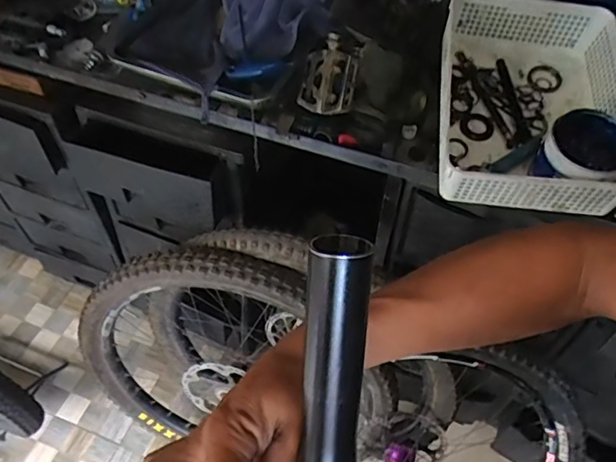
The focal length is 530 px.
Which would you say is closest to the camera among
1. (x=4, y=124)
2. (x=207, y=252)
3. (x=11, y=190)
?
(x=207, y=252)

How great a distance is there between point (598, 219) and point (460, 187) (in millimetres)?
200

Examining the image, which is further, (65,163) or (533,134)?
(65,163)

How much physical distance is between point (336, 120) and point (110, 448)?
3.528ft

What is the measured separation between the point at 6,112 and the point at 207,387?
27.13 inches

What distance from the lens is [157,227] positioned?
1225 millimetres

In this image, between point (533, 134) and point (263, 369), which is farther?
point (533, 134)

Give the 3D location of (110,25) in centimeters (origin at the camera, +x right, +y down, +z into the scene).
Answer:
(-37.7, -39.3, 101.2)

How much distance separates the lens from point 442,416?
1.06m

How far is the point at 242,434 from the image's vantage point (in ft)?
0.95

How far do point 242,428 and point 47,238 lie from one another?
4.555 feet

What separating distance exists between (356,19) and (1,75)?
705 millimetres

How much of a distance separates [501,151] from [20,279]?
5.011ft

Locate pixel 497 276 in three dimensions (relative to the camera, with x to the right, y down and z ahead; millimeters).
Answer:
(133, 32, 373)

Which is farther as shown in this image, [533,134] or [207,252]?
[207,252]

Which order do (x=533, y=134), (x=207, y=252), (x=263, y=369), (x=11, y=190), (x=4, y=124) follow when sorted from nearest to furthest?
(x=263, y=369), (x=533, y=134), (x=207, y=252), (x=4, y=124), (x=11, y=190)

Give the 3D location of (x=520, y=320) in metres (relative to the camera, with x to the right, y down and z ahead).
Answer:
(0.156, 0.065, 0.389)

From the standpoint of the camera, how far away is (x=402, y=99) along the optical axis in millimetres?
843

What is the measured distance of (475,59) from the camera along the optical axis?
857mm

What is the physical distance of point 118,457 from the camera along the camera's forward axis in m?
1.36

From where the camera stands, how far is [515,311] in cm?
38.3

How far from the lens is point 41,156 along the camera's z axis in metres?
1.10

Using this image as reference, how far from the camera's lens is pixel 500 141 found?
0.78m
